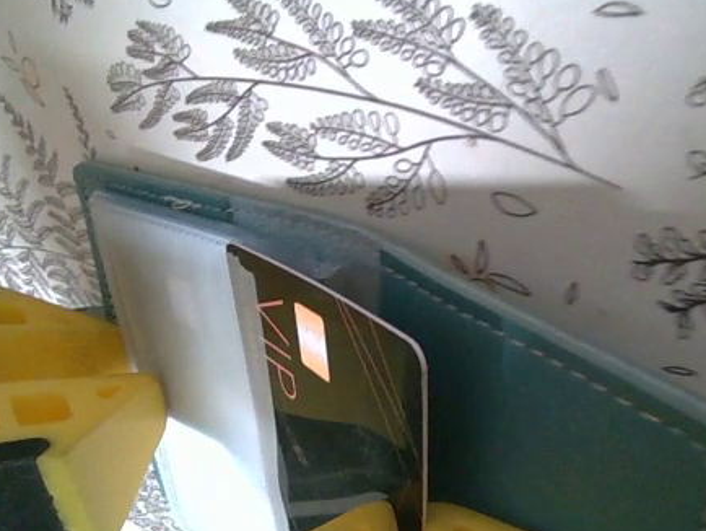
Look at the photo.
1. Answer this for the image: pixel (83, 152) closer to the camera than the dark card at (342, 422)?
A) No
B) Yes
A) No
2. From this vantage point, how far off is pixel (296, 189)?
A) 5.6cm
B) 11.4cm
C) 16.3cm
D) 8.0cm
B) 11.4cm
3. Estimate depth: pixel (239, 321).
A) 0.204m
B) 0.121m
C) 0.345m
B) 0.121m
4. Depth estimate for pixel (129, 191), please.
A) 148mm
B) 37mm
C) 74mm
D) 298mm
A) 148mm
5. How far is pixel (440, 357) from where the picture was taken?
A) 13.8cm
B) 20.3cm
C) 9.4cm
C) 9.4cm
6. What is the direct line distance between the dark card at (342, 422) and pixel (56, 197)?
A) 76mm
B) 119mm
B) 119mm
